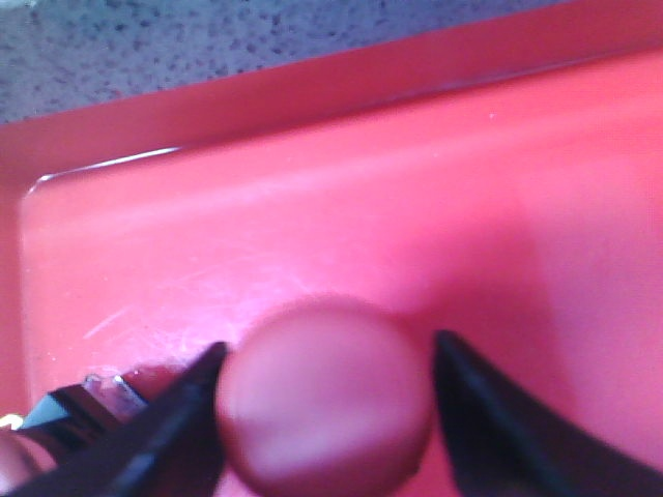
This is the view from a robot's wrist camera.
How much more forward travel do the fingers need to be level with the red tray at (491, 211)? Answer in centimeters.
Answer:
6.2
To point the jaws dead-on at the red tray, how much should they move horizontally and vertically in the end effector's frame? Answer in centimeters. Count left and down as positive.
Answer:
-5.0, -2.0
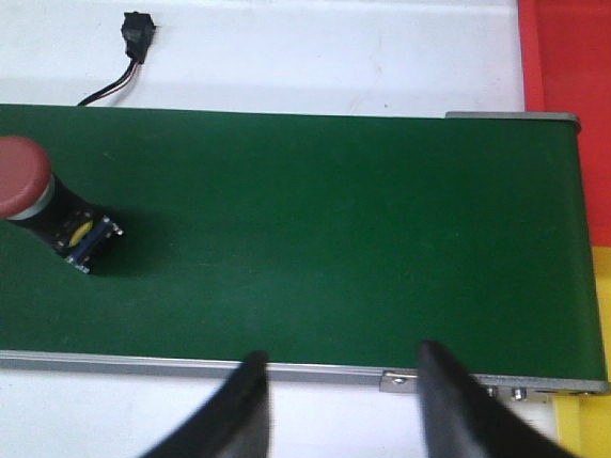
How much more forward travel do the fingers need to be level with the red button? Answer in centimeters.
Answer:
11.7
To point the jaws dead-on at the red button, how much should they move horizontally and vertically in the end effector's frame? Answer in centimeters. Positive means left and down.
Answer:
13.3, -2.5
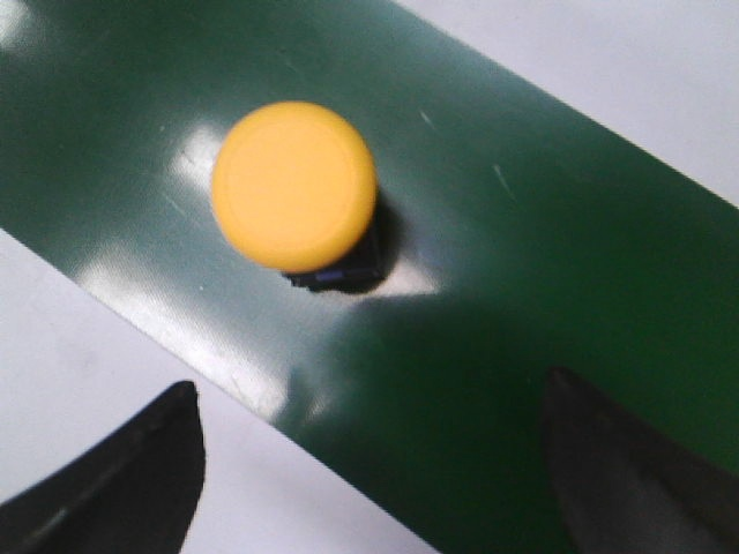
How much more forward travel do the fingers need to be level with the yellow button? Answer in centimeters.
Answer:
2.8
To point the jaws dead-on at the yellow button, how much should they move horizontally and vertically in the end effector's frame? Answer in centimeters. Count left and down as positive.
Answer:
1.9, -4.5
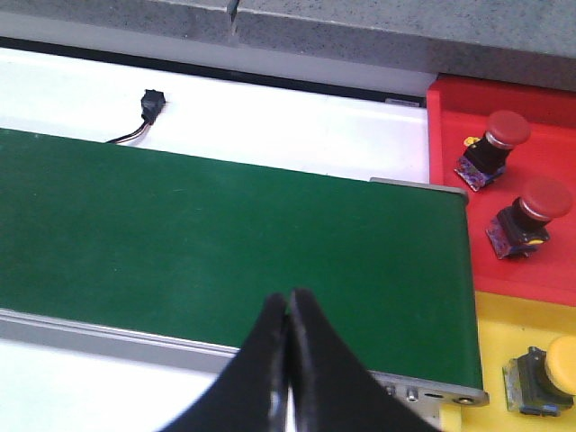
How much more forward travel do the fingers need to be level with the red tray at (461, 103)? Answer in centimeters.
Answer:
40.2
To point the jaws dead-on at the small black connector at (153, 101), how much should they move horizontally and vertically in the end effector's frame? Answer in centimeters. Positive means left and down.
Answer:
14.8, -0.8
